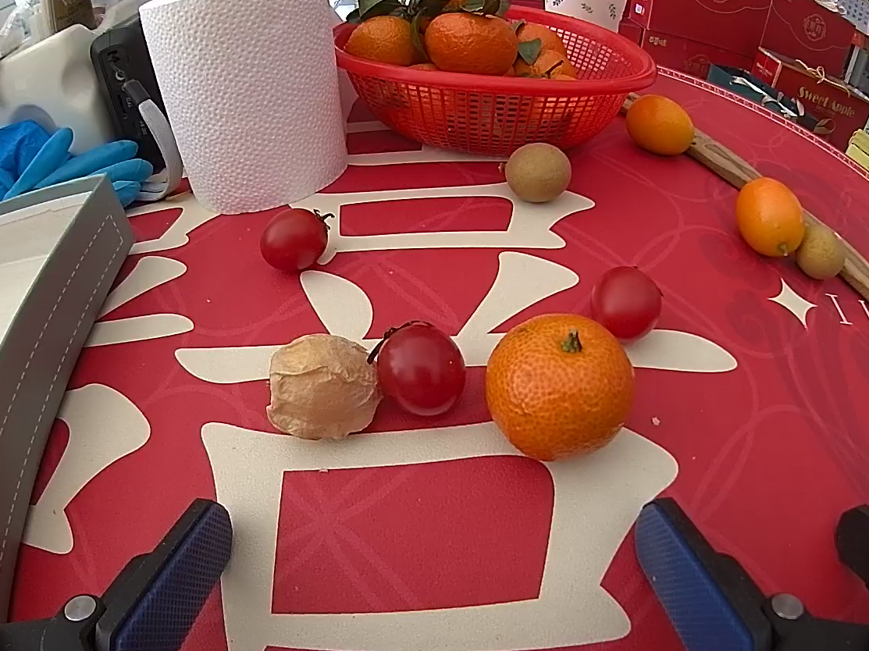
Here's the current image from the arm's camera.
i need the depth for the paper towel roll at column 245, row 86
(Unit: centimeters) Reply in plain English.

Along the camera's viewing axis, the paper towel roll at column 245, row 86 is 14.3 cm out.

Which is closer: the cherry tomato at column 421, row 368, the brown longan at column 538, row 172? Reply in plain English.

The cherry tomato at column 421, row 368 and the brown longan at column 538, row 172 differ in depth, and the closer of them is the cherry tomato.

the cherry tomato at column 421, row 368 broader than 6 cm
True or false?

False.

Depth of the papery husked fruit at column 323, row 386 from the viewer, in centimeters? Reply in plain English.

Measured from the camera, the papery husked fruit at column 323, row 386 is 11.1 cm away.

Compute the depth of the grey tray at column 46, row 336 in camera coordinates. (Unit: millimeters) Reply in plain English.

Seen from the camera, the grey tray at column 46, row 336 lies at a depth of 117 mm.

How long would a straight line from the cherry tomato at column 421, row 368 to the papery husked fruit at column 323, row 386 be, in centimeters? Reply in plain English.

As the crow flies, the cherry tomato at column 421, row 368 to the papery husked fruit at column 323, row 386 is 2.4 cm.

